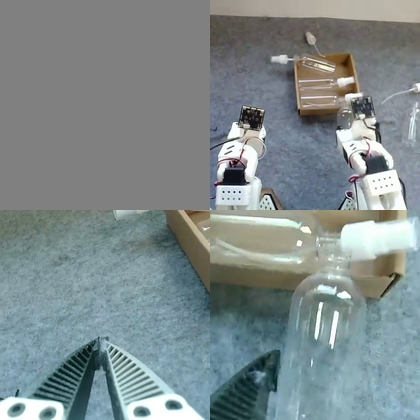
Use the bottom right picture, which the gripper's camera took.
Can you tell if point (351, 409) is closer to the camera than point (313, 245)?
Yes
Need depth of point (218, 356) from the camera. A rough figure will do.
~7 inches
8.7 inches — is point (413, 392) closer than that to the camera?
Yes
